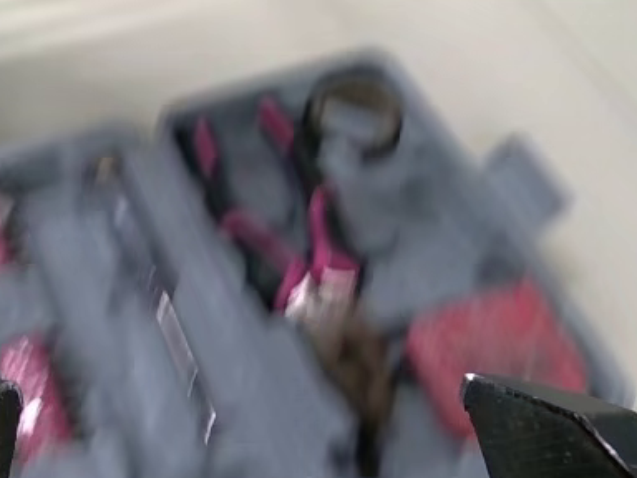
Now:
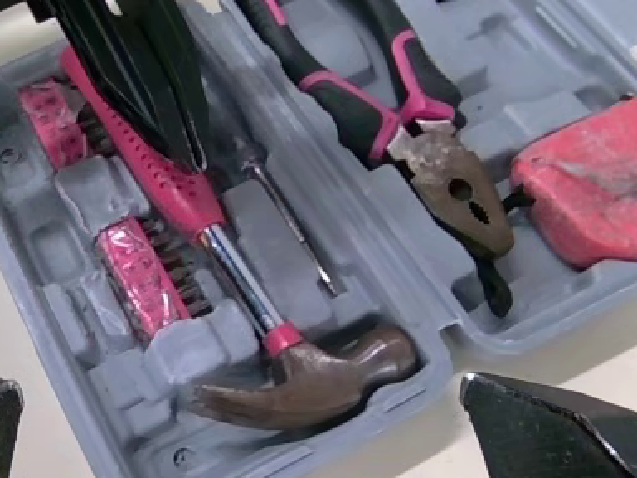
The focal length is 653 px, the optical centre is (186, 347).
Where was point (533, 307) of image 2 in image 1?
[402, 472]
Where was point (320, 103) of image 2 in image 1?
[236, 241]
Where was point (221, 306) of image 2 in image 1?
[103, 430]
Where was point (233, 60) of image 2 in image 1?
[159, 190]
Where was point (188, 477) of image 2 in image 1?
out of view
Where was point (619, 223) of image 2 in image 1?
hidden
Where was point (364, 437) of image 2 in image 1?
out of view
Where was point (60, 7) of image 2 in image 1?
moved
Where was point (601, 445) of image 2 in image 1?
on the gripper
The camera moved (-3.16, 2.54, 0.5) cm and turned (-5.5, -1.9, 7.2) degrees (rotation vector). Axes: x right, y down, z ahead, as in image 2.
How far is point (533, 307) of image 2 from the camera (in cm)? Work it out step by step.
Match in image 1: (402, 472)
Lens distortion: small
With the camera's turn undone = (402, 472) rotated by (5.5, 1.9, -7.2) degrees = (434, 380)
Disparity in x = 434 - 533 = -99 px
Pixels from centre = 434 - 186 = 248 px
Depth = (focal length * move right - pixels from centre * move ahead) / disparity = (653 * (-3.16) - 248 * 0.5) / (-99) = (-2063.48 - 124) / (-99) = -2187.48 / (-99) = 22.1 cm
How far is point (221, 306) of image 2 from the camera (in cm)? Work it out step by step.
Match in image 1: (103, 430)
Lens distortion: small
With the camera's turn undone = (103, 430) rotated by (5.5, 1.9, -7.2) degrees = (132, 375)
Disparity in x = 132 - 221 = -89 px
Pixels from centre = 132 - 186 = -54 px
Depth = (focal length * move right - pixels from centre * move ahead) / disparity = (653 * (-3.16) - (-54) * 0.5) / (-89) = (-2063.48 - (-27)) / (-89) = -2036.48 / (-89) = 22.9 cm
